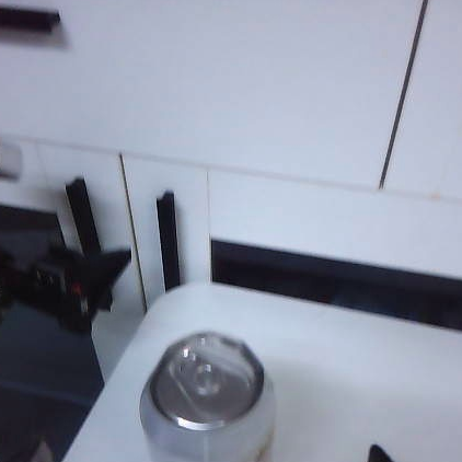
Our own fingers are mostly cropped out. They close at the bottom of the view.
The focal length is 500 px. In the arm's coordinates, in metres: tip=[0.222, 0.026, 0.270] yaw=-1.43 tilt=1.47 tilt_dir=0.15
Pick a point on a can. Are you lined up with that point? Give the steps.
Can: at (207, 401)
Spot straight below the gripper: below the image
Gap right in the image: about -0.014 m
Gap up in the image: about 0.082 m
Image right, in the arm's axes = (cos(yaw), sin(yaw)) = (cos(-1.43), sin(-1.43)) = (0.140, -0.990)
Image up, in the arm's axes = (-sin(yaw), cos(yaw)) = (0.990, 0.140)
Move = gap right * image right + gap up * image up = -0.014 * (0.140, -0.990) + 0.082 * (0.990, 0.140) = (0.079, 0.025) m
New position = tip + move = (0.222, 0.026) + (0.079, 0.025) = (0.301, 0.051) m
Distance to move = sqrt(0.079^2 + 0.025^2) = 0.083 m
Lined up (within 0.02 m)? 0.083 >= 0.02, so no
